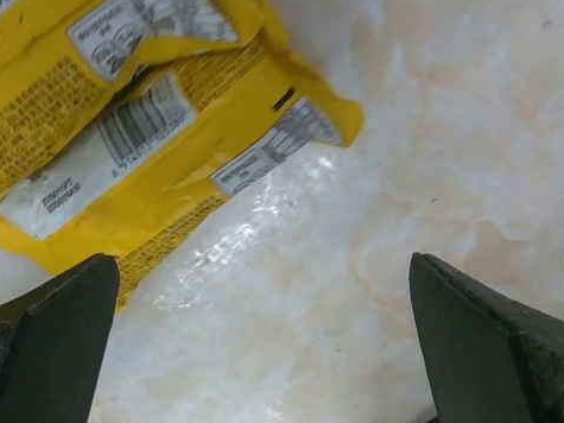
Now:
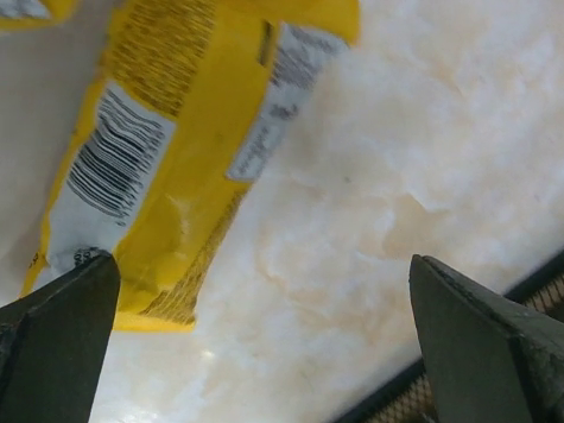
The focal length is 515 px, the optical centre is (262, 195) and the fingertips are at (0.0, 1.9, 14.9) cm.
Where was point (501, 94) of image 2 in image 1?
out of view
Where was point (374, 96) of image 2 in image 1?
[464, 130]
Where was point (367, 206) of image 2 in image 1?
[451, 226]
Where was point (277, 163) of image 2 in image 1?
[376, 176]
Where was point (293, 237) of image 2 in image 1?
[384, 244]
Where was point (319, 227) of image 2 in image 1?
[407, 239]
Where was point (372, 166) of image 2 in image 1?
[457, 191]
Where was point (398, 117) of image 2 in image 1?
[484, 150]
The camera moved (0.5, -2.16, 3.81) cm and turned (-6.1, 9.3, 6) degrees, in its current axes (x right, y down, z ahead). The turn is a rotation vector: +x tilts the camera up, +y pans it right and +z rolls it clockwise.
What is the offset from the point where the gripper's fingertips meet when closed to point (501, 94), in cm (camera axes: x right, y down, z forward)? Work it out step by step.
Match in image 1: out of view, so can't triangulate
Estimated depth ≈ 19.1 cm
Right of the camera = (x - centre x) × depth / focal length = (501 - 262) × 19.1 / 515 = 8.9 cm
Down from the camera = (y - centre y) × depth / focal length = (94 - 195) × 19.1 / 515 = -3.7 cm
From the fingertips = (right, down, depth) - fingertips = (8.9, -3.7, 19.1) - (0.0, 1.9, 14.9) = (8.9, -5.6, 4.2) cm
Would the fingertips close on that exact spot? no
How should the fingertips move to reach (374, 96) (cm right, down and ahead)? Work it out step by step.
Match in image 1: (464, 130)
Lens distortion: small
Without the rotation = (464, 130) rotated by (6.1, -9.3, -6) degrees = (365, 62)
Parallax in y = 62 - 96 = -34 px
Pixels from centre = 62 - 195 = -133 px
Depth = (focal length × move down - pixels from centre × move ahead) / parallax = (515 × (-2.16) - (-133) × 3.81) / (-34) = (-1112.4 - (-506.73)) / (-34) = -605.67 / (-34) = 17.8 cm
Right of the camera = (x - centre x) × depth / focal length = (374 - 262) × 17.8 / 515 = 3.9 cm
Down from the camera = (y - centre y) × depth / focal length = (96 - 195) × 17.8 / 515 = -3.4 cm
From the fingertips = (right, down, depth) - fingertips = (3.9, -3.4, 17.8) - (0.0, 1.9, 14.9) = (3.9, -5.3, 2.9) cm
Would the fingertips close on that exact spot? no
